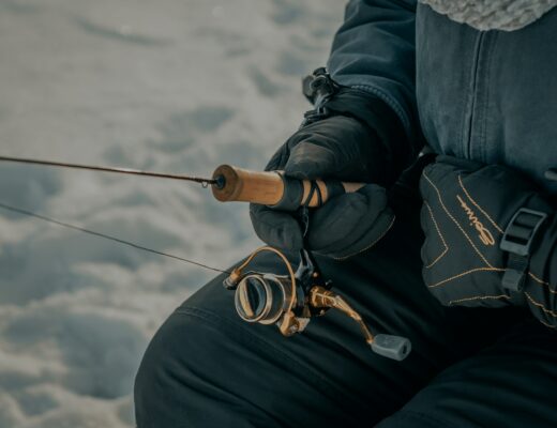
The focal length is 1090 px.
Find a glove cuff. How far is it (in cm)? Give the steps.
Location: (364, 115)
Endpoints: (306, 76), (414, 158)
Size in the image = sqrt((414 - 306)^2 + (158 - 76)^2) = 136 px
Real size ≈ 10.3 cm
Distance = focal length * real size / size in the image = 1090 * 10.3 / 136 = 82.6 cm
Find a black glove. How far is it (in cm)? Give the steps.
Location: (340, 162)
Endpoints: (310, 247), (370, 95)
Size in the image = sqrt((370 - 310)^2 + (247 - 95)^2) = 163 px
Real size ≈ 11.5 cm
Distance = focal length * real size / size in the image = 1090 * 11.5 / 163 = 76.9 cm
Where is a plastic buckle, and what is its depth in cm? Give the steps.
Location: (520, 245)
Endpoints: (509, 289), (528, 209)
Size in the image = sqrt((528 - 509)^2 + (289 - 209)^2) = 82 px
Real size ≈ 5.1 cm
Distance = focal length * real size / size in the image = 1090 * 5.1 / 82 = 67.8 cm
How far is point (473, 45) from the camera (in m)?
0.702
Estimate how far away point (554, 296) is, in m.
0.658
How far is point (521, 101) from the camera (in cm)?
68.6
